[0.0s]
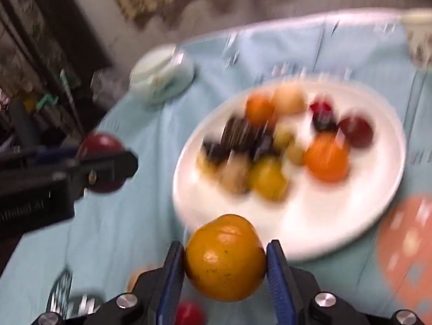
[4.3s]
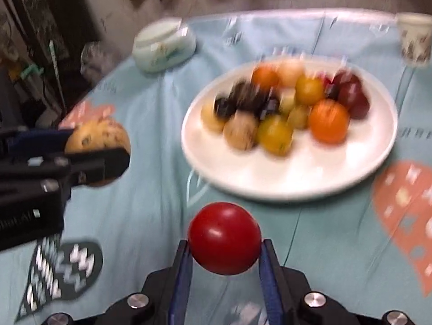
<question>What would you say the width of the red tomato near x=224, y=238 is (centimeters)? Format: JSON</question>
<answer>{"result_cm": 3.2}</answer>
